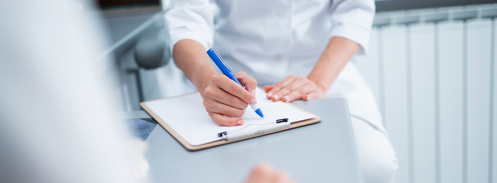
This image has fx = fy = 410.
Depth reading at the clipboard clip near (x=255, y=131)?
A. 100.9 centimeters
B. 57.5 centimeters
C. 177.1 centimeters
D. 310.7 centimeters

B

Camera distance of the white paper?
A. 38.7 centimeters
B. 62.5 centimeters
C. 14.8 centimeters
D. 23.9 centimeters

B

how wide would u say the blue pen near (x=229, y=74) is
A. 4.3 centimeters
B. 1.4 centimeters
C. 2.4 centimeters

B

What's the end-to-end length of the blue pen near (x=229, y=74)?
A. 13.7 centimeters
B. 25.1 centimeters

A

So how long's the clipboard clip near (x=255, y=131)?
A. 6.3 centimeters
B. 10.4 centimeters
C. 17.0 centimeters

B

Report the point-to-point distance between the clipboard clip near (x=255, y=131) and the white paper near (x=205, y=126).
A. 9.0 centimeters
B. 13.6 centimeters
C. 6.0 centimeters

A

